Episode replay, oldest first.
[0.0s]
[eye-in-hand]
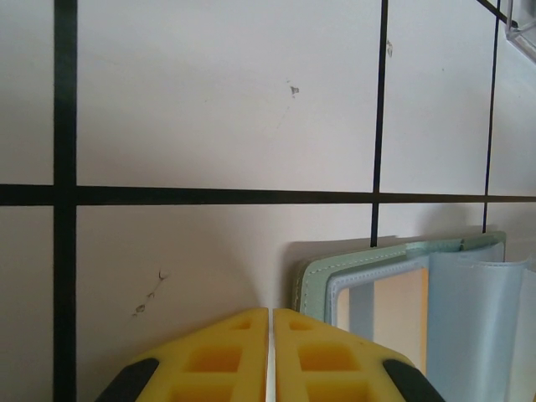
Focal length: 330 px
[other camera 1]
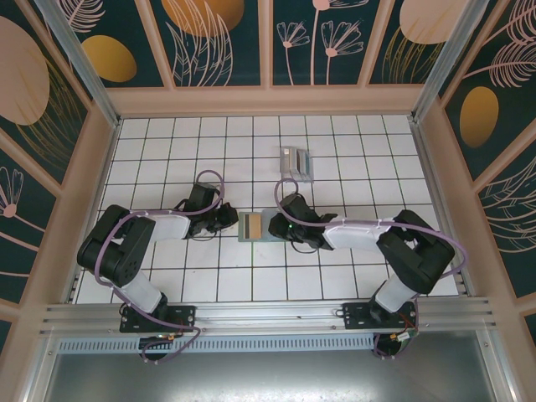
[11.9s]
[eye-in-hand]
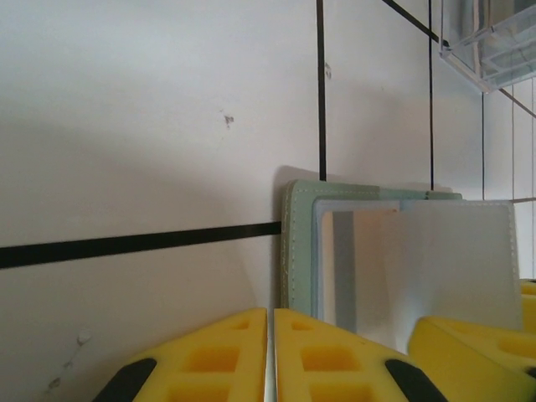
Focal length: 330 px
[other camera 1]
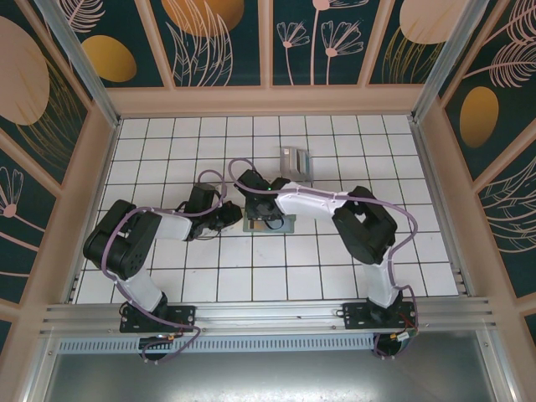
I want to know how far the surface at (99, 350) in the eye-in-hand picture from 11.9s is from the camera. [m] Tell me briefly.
Around 0.070 m.

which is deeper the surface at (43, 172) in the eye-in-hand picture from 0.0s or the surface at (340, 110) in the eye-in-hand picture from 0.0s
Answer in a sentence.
That's the surface at (340, 110) in the eye-in-hand picture from 0.0s.

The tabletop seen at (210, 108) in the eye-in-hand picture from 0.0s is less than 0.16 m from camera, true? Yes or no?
Yes

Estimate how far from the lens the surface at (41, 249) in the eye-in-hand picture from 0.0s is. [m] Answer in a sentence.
I'd estimate 0.063 m.

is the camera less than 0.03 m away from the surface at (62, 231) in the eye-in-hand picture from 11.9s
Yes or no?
No

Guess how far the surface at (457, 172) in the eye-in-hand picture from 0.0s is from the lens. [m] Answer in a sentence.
Its depth is about 0.161 m.

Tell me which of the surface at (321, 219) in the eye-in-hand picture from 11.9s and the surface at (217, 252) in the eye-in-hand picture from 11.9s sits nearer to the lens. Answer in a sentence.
That would be the surface at (217, 252) in the eye-in-hand picture from 11.9s.

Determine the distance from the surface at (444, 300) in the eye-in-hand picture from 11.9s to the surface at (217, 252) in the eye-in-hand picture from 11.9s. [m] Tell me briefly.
About 0.086 m.

